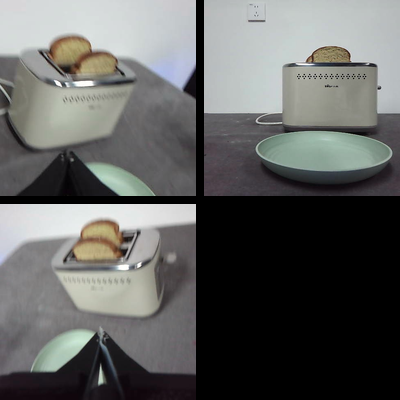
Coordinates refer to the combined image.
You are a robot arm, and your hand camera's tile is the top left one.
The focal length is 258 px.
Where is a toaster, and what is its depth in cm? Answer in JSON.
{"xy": [68, 110], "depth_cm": 48.9}
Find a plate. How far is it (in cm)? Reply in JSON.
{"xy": [125, 184], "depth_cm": 51.5}
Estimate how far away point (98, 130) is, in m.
0.589
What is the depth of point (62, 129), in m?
0.517
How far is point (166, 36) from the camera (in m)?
1.330
